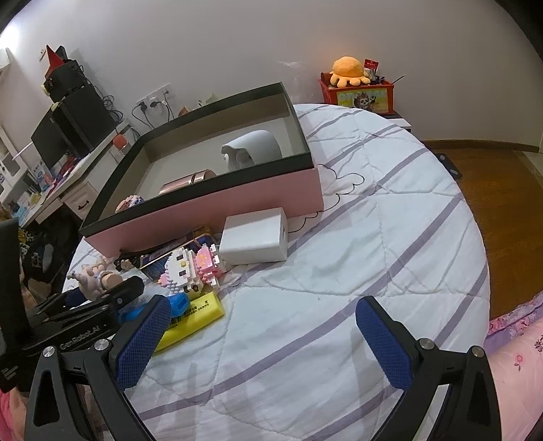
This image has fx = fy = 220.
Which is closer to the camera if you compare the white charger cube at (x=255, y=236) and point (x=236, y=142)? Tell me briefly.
Should be the white charger cube at (x=255, y=236).
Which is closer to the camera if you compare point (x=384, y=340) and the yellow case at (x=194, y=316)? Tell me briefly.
Should be point (x=384, y=340).
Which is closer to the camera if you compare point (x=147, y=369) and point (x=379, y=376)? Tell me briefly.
Should be point (x=379, y=376).
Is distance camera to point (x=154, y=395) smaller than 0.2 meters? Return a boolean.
true
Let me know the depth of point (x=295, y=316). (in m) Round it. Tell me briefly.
Estimated at 0.13 meters.
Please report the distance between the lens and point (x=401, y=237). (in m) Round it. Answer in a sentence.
It's about 0.15 meters away.
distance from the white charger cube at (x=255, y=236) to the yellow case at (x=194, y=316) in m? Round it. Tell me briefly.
roughly 0.08 meters
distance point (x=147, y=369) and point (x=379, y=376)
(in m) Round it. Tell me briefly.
Just about 0.17 meters.
